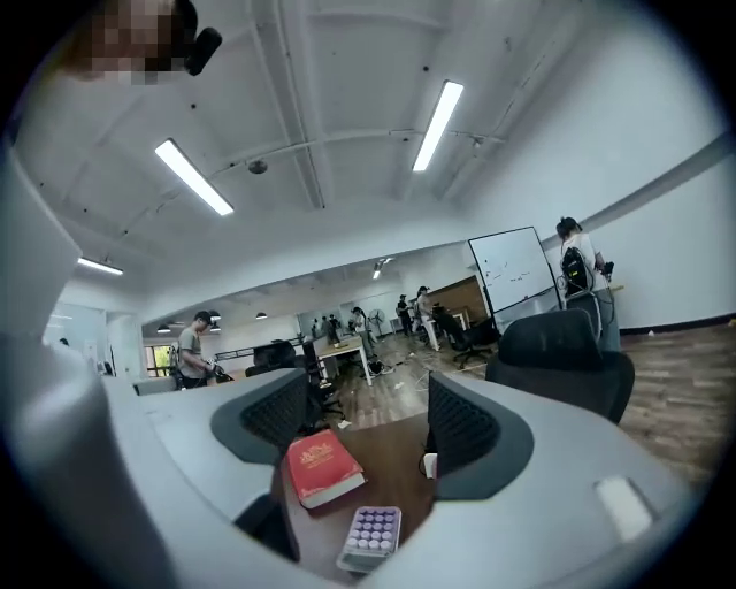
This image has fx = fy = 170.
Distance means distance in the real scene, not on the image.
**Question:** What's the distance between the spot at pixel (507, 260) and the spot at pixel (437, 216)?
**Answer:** 1.89 m

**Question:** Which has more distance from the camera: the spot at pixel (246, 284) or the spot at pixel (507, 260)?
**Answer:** the spot at pixel (246, 284)

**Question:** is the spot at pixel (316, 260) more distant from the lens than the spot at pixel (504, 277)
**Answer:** yes

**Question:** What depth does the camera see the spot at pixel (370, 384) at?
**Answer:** 2.73 m

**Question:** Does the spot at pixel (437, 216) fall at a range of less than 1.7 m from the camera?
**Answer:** no

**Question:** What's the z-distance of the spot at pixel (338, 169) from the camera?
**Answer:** 2.44 m

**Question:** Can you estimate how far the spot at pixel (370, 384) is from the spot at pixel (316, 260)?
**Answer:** 2.34 m

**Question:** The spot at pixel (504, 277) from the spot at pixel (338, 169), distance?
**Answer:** 2.83 m

